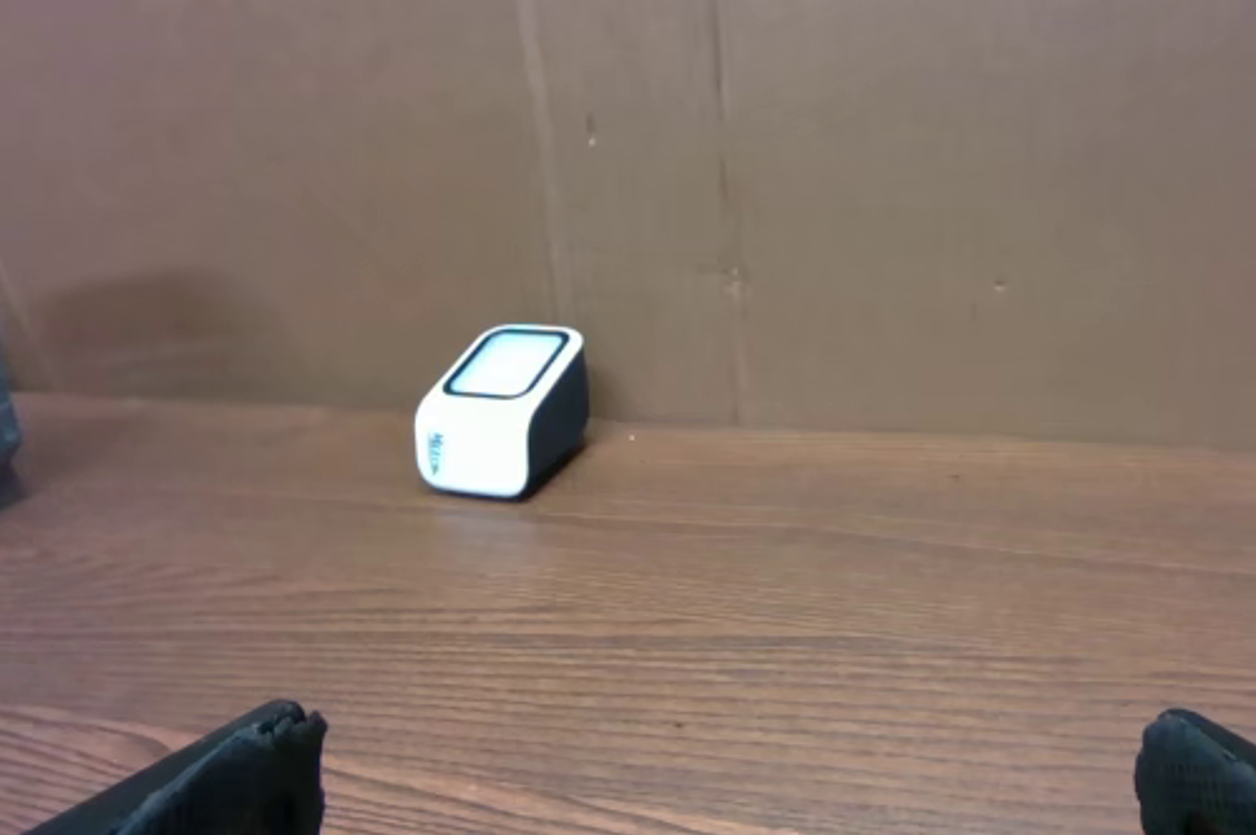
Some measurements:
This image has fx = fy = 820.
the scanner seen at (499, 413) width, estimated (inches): 4.8
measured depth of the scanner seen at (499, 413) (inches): 21.4
